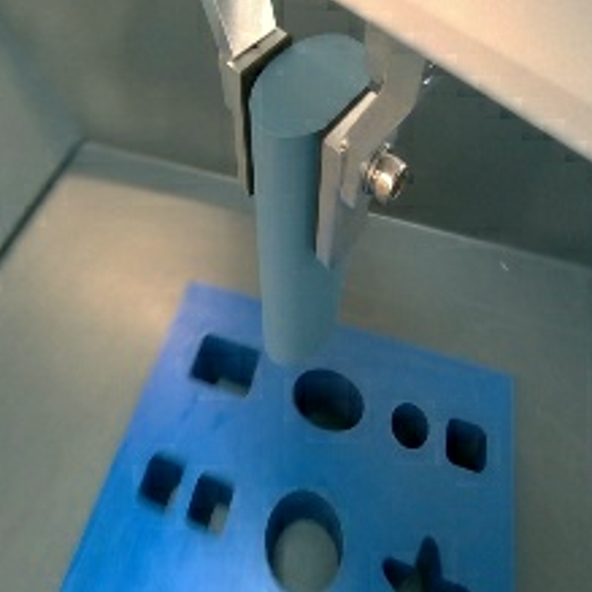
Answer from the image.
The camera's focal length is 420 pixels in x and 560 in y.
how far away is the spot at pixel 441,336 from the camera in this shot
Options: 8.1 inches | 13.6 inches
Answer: 13.6 inches
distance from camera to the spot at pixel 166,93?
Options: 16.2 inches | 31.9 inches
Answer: 16.2 inches
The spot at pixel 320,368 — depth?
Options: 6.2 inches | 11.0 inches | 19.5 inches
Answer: 11.0 inches
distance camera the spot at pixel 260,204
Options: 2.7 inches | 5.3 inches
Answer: 5.3 inches
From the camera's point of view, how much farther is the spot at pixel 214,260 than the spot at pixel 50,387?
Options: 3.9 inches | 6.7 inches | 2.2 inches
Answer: 2.2 inches
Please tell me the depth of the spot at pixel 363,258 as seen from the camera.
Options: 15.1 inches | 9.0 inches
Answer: 15.1 inches
